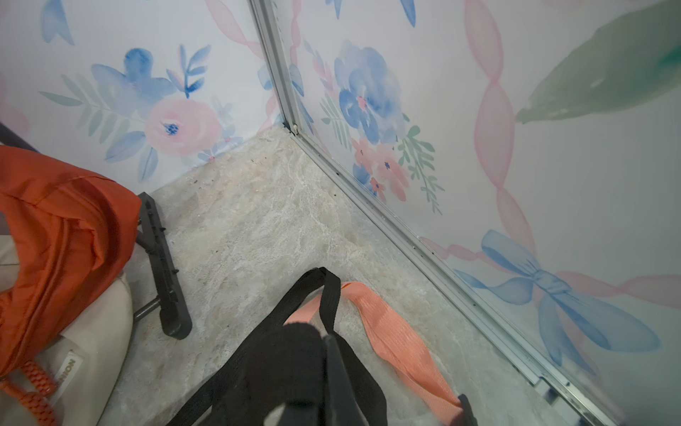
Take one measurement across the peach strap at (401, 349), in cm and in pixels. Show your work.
Real size ≈ 4.8 cm
Opposite edges: (388, 362), (417, 334)
Apparent size = √((417 - 388)² + (362 - 334)²) = 40 px
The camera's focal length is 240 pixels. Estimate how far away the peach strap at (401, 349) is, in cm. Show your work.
Distance from the camera = focal length · real size / apparent size = 240 · 4.8 / 40 = 28.8 cm
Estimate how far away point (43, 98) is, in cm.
37.9
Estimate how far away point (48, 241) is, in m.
0.245
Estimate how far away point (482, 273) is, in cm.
33.1
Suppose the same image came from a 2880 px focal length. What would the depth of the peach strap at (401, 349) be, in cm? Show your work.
Distance from the camera = focal length · real size / apparent size = 2880 · 4.8 / 40 = 345.6 cm
